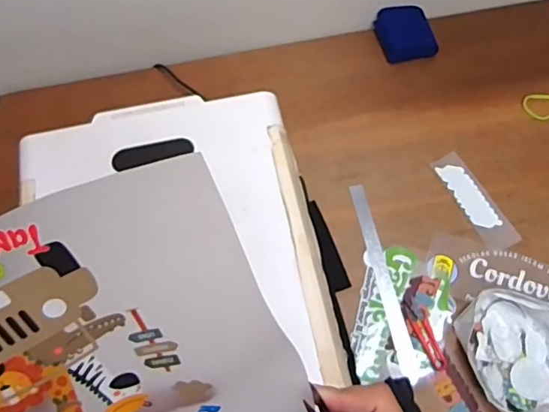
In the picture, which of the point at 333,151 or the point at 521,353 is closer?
the point at 521,353

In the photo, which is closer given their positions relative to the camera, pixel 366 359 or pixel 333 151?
pixel 366 359

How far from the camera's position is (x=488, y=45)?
1.045 m

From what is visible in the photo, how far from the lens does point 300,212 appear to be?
0.742m

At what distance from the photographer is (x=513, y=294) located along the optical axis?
0.817 metres

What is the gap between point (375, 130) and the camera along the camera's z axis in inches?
38.95

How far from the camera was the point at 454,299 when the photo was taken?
0.847m

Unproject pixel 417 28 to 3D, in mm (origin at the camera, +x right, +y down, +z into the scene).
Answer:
(296, -365, 1033)

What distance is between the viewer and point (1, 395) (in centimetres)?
26.8

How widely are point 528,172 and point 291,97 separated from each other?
481 mm

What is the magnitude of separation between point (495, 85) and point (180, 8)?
2.134 feet

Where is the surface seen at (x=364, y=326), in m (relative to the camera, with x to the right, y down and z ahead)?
(0.149, 0.196, 0.839)

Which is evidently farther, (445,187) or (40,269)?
(445,187)

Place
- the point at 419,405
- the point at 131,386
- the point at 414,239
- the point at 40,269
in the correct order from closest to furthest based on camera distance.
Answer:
the point at 40,269, the point at 131,386, the point at 419,405, the point at 414,239

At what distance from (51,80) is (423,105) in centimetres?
75.4

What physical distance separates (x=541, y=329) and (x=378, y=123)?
0.463 meters

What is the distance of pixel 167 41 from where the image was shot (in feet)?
3.459

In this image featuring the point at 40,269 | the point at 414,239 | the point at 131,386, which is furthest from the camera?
the point at 414,239

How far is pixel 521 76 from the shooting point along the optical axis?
1026mm

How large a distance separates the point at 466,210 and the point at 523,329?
222mm

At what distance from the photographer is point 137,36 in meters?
1.027

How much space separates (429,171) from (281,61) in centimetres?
39.5

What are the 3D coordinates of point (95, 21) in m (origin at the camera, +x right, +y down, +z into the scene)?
(-0.339, -0.354, 0.973)
